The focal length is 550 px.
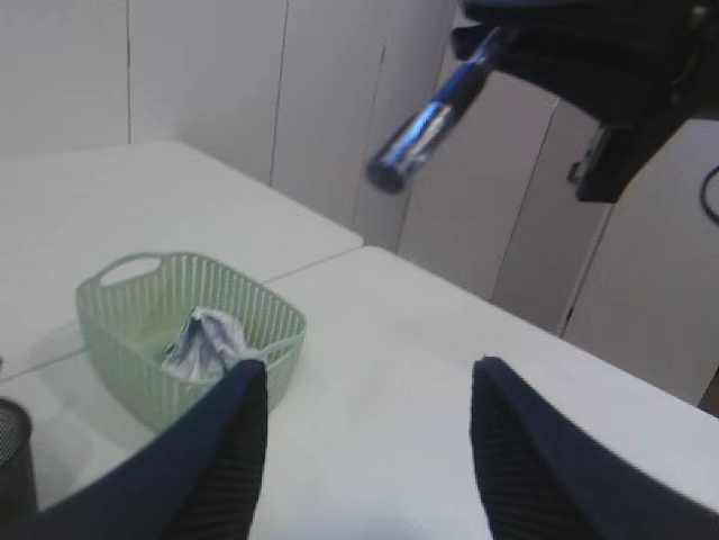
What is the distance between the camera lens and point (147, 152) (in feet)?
3.879

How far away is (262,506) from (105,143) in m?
0.949

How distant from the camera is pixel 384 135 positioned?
1922 mm

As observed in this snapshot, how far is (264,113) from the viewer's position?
4.820 feet

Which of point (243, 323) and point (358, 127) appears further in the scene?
point (358, 127)

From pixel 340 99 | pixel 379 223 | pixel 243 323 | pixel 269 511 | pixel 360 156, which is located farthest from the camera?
pixel 379 223

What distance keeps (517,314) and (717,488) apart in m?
1.556

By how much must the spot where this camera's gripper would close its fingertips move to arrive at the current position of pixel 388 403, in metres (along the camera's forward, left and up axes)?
(0.471, -0.028, -0.130)

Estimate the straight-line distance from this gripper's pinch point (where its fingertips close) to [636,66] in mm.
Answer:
211

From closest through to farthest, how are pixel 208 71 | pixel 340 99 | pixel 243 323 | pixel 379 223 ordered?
pixel 243 323, pixel 208 71, pixel 340 99, pixel 379 223

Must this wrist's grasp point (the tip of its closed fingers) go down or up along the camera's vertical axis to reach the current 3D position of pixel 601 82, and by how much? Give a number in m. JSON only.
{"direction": "up", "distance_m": 0.109}

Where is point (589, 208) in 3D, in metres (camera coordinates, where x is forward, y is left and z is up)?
(1.763, -0.726, 0.136)

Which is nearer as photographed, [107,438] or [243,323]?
[107,438]

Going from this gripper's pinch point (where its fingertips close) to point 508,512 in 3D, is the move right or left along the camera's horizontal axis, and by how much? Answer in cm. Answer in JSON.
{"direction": "right", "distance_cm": 2.3}

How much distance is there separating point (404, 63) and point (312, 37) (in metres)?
0.450

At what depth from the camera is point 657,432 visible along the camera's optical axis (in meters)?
0.616

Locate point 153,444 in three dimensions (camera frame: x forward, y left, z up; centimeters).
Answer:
(8.4, 3.1, -2.9)

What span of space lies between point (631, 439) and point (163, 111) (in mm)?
1102

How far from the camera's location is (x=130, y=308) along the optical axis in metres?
0.603

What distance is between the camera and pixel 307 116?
1.596 m

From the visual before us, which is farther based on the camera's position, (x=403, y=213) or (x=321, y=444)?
(x=403, y=213)

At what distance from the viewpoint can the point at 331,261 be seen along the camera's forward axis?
2.852ft

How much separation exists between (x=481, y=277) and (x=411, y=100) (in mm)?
732

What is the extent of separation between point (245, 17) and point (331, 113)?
42.3 cm

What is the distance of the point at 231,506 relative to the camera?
0.093 meters

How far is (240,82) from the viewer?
54.15 inches

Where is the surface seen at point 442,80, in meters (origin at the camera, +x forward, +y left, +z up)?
(2.021, -0.298, 0.623)
